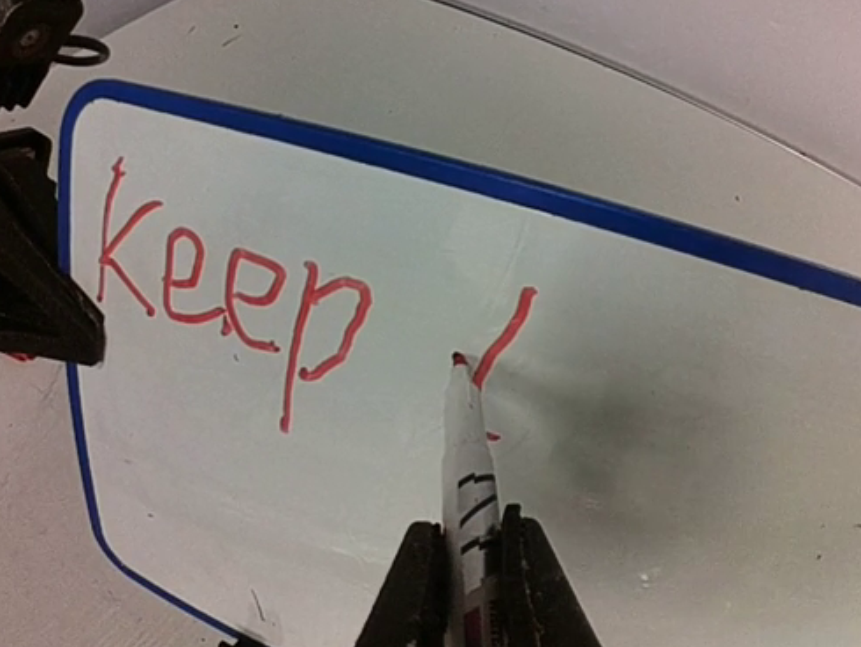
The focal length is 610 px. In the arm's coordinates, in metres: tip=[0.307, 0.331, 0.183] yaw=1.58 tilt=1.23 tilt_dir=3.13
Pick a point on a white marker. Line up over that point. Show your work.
White marker: at (473, 512)
Spot straight below the gripper: (484, 546)
Gap right in the image ≈ -0.003 m
Gap up in the image ≈ 0.005 m
Image right, in the arm's axes = (cos(yaw), sin(yaw)) = (cos(1.58), sin(1.58)) = (-0.009, 1.000)
Image up, in the arm's axes = (-sin(yaw), cos(yaw)) = (-1.000, -0.009)
Move = gap right · image right + gap up · image up = -0.003 · (-0.009, 1.000) + 0.005 · (-1.000, -0.009) = (-0.005, -0.003) m
New position = tip + move = (0.307, 0.331) + (-0.005, -0.003) = (0.302, 0.328) m
Length of the move = √((-0.005)² + (-0.003)²) = 0.006 m
Lined up before moving (within 0.02 m)? 0.006 < 0.02, so yes
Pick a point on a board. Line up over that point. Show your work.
Board: at (758, 443)
Spot straight below the gripper: (484, 546)
Gap right in the image ≈ 0.068 m
Gap up in the image ≈ 0.026 m
Image right, in the arm's axes = (cos(yaw), sin(yaw)) = (cos(1.58), sin(1.58)) = (-0.009, 1.000)
Image up, in the arm's axes = (-sin(yaw), cos(yaw)) = (-1.000, -0.009)
Move = gap right · image right + gap up · image up = 0.068 · (-0.009, 1.000) + 0.026 · (-1.000, -0.009) = (-0.027, 0.068) m
New position = tip + move = (0.307, 0.331) + (-0.027, 0.068) = (0.280, 0.399) m
Length of the move = √((-0.027)² + 0.068²) = 0.073 m
Lined up before moving (within 0.02 m)? 0.073 ≥ 0.02, so no
